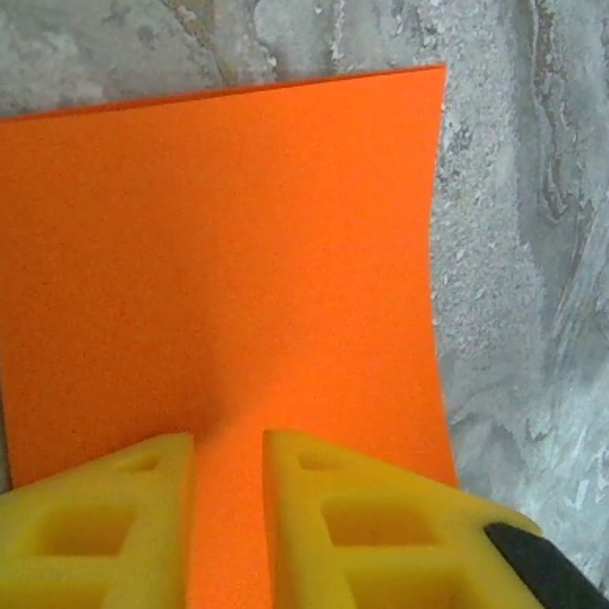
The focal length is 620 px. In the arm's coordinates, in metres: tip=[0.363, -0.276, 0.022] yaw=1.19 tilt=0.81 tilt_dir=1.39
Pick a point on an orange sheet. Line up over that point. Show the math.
Orange sheet: pixel (206, 259)
Going straight down, the gripper lands at: (207, 453)
Error right in the image ≈ 0.000 m
Error up in the image ≈ 0.032 m
Image right, in the arm's axes = (cos(yaw), sin(yaw)) = (cos(1.19), sin(1.19)) = (0.372, 0.928)
Image up, in the arm's axes = (-sin(yaw), cos(yaw)) = (-0.928, 0.372)
Move = error right × image right + error up × image up = 0.000 × (0.372, 0.928) + 0.032 × (-0.928, 0.372) = (-0.030, 0.012) m
Goal = tip + move = (0.363, -0.276) + (-0.030, 0.012) = (0.333, -0.264) m
Distance to move = √((-0.030)² + 0.012²) = 0.032 m
Already lined up (within 0.02 m)? 0.032 ≥ 0.02, so no
